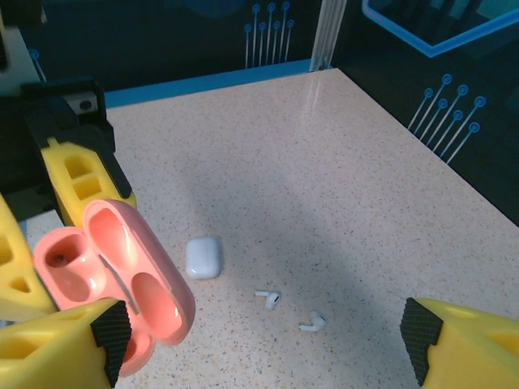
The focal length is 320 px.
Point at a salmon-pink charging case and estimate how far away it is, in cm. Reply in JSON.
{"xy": [114, 258], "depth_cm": 12.0}
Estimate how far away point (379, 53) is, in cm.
68.6
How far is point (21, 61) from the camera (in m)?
0.14
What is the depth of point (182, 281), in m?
0.12
